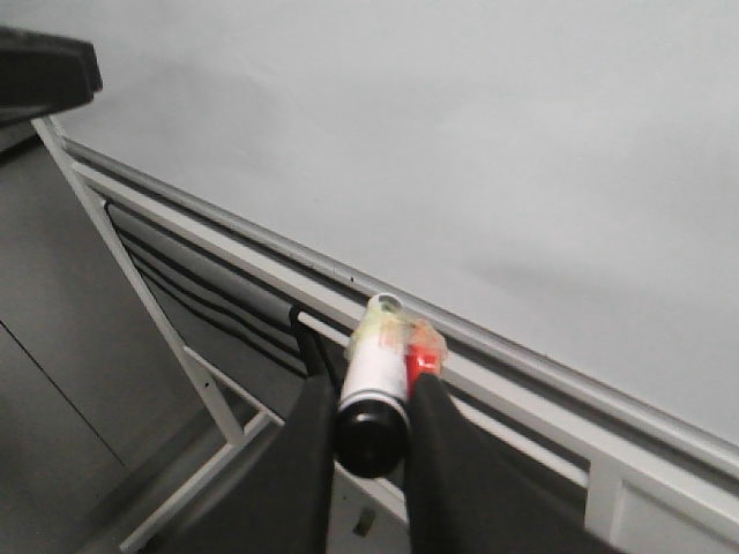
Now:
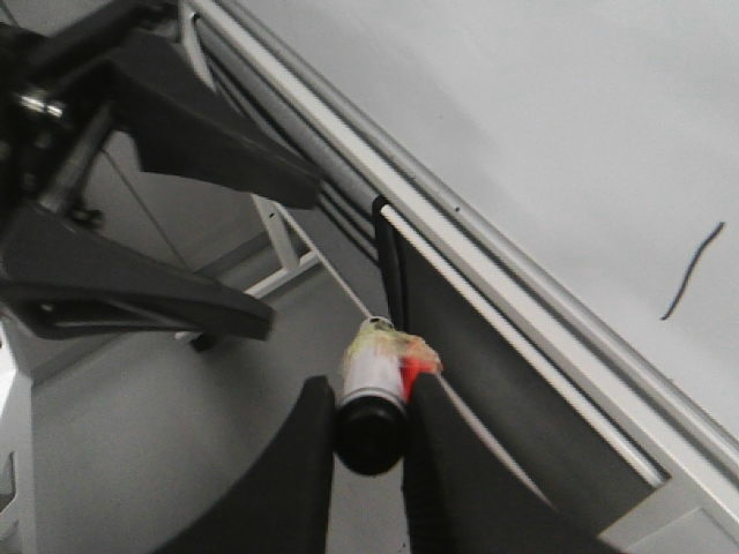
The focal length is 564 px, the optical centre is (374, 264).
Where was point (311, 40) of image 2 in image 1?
[204, 181]
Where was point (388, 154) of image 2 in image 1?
[287, 254]
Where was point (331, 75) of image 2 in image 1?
[227, 204]
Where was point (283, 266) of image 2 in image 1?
[228, 441]
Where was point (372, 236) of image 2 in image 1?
[297, 349]
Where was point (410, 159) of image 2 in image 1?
[305, 251]
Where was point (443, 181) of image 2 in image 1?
[335, 259]
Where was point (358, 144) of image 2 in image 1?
[263, 261]
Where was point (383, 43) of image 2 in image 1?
[258, 157]
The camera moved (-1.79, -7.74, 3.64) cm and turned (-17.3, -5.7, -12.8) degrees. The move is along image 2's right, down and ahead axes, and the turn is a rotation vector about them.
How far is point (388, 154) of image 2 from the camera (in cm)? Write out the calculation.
Same point in image 1: (287, 254)
Lens distortion: small
With the camera's turn undone = (287, 254) rotated by (17.3, 5.7, 12.8) degrees = (365, 66)
Parallax in y = 66 - 154 = -88 px
Pixels from centre = 66 - 264 = -198 px
Depth = (focal length * move down - pixels from centre * move ahead) / parallax = (564 * (-7.74) - (-198) * 3.64) / (-88) = (-4365.36 - (-720.72)) / (-88) = -3644.64 / (-88) = 41.4 cm
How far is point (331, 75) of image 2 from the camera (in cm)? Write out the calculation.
Same point in image 1: (227, 204)
Lens distortion: small
With the camera's turn undone = (227, 204) rotated by (17.3, 5.7, 12.8) degrees = (313, -3)
Parallax in y = -3 - 75 = -78 px
Pixels from centre = -3 - 264 = -267 px
Depth = (focal length * move down - pixels from centre * move ahead) / parallax = (564 * (-7.74) - (-267) * 3.64) / (-78) = (-4365.36 - (-971.88)) / (-78) = -3393.48 / (-78) = 43.5 cm
